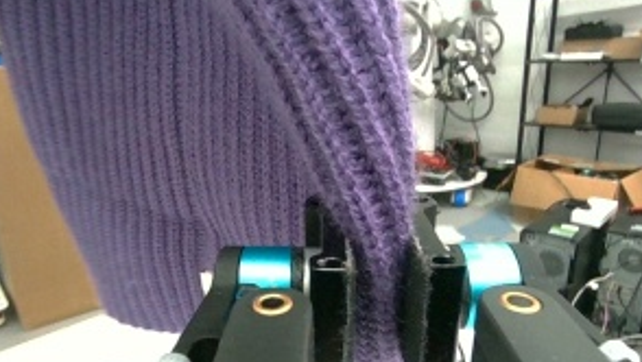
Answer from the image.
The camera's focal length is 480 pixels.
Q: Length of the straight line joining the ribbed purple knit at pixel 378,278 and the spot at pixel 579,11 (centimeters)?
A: It's about 335.0 cm.
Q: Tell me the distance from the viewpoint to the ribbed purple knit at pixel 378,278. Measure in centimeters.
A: Looks like 9.1 cm.
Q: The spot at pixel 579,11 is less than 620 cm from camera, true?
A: yes
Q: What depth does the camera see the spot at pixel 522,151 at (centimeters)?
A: That's 314.7 cm.
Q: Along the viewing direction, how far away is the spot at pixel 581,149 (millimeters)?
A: That's 2981 mm.
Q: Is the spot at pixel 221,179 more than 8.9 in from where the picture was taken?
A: no
